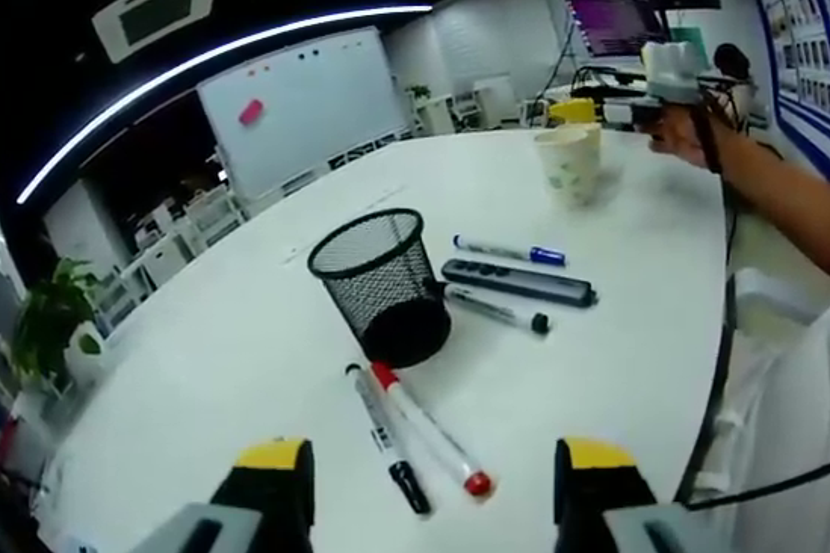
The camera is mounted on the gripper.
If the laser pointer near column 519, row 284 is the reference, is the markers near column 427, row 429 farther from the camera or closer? closer
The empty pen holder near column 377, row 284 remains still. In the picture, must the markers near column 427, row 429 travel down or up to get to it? up
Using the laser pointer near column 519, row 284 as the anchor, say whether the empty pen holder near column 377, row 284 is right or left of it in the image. left
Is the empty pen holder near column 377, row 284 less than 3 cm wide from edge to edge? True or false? False.
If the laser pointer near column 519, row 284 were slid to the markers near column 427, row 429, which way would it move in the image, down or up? down
